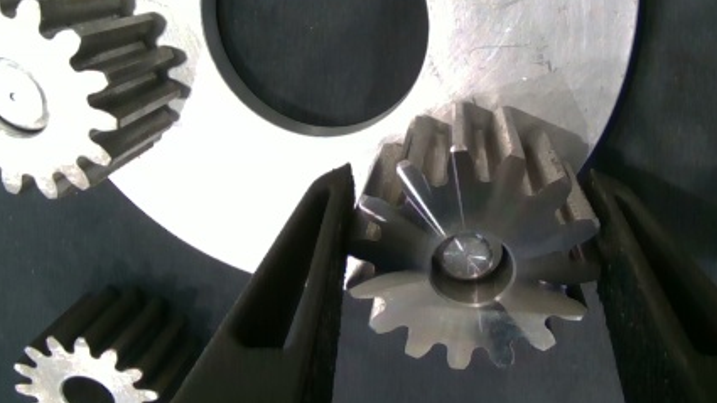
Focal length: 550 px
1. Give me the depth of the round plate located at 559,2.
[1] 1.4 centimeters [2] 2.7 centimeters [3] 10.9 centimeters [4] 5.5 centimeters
3
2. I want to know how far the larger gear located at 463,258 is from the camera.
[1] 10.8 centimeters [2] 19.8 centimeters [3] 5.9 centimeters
1
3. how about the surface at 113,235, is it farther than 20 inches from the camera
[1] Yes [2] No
2
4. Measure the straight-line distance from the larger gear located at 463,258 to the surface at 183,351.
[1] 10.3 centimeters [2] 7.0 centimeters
1
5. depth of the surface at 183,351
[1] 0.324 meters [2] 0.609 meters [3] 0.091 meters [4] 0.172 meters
4
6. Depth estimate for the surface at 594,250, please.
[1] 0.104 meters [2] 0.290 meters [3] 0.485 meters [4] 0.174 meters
1
